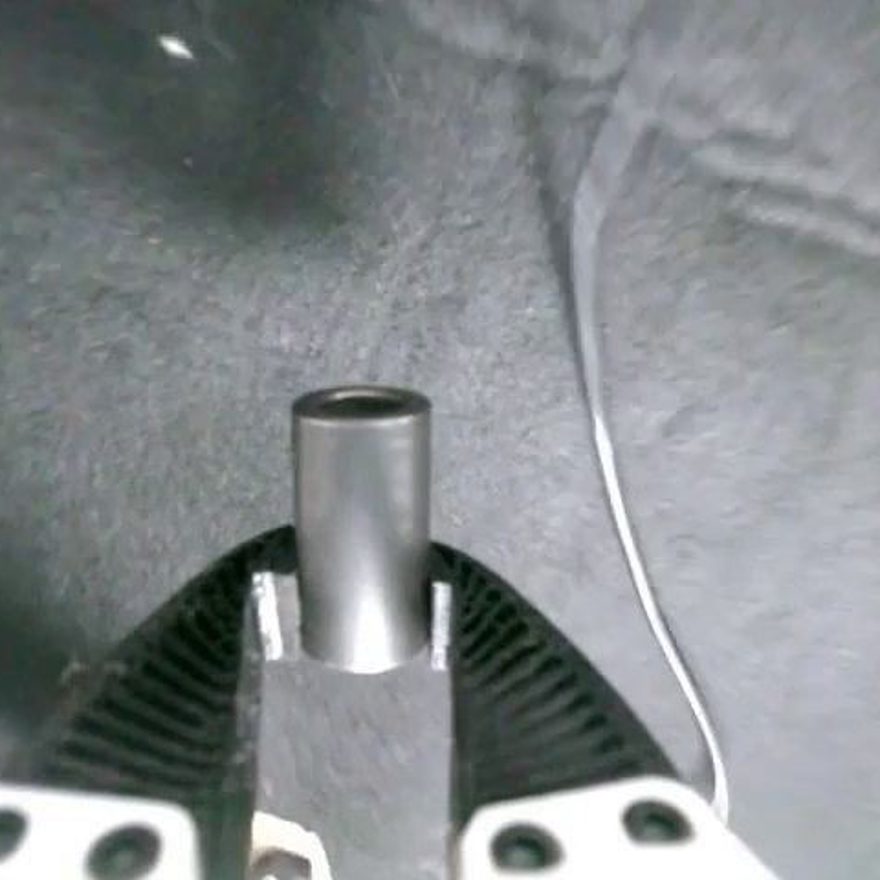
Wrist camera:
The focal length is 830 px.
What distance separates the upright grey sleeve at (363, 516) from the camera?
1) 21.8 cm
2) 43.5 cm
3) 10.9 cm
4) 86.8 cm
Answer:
3
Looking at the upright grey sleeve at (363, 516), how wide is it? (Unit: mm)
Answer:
18 mm
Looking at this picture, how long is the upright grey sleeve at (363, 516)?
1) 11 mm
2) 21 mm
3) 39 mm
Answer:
3
